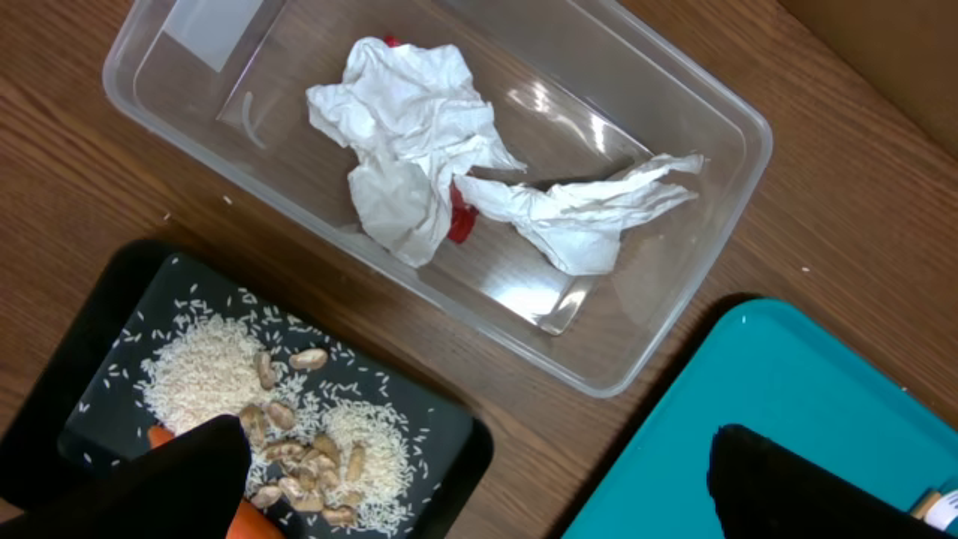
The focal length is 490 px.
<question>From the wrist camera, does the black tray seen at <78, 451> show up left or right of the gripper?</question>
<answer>Left, that's it.</answer>
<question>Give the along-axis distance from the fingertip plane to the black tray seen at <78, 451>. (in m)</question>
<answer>Looks like 0.170 m.</answer>
